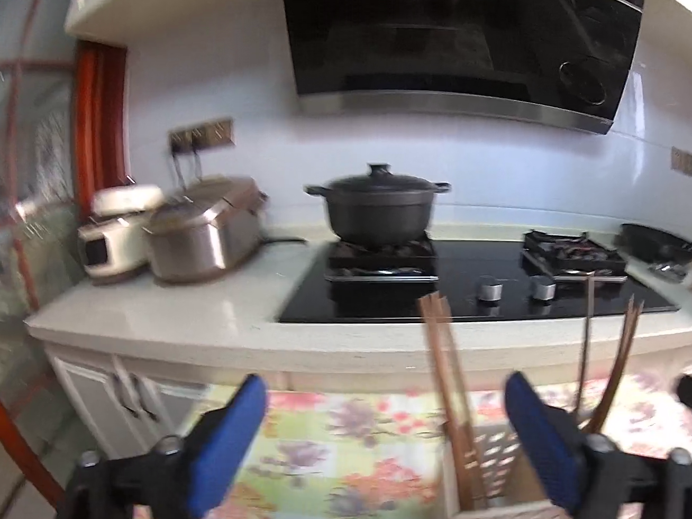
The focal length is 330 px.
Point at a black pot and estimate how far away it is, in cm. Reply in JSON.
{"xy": [379, 206], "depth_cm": 57.6}
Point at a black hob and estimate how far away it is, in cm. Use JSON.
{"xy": [482, 287], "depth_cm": 52.7}
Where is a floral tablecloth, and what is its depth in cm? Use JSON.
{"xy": [323, 471], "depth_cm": 34.7}
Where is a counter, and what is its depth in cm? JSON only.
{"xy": [174, 312], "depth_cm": 52.9}
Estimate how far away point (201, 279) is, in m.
0.64
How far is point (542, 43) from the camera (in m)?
0.56
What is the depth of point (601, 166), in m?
0.86
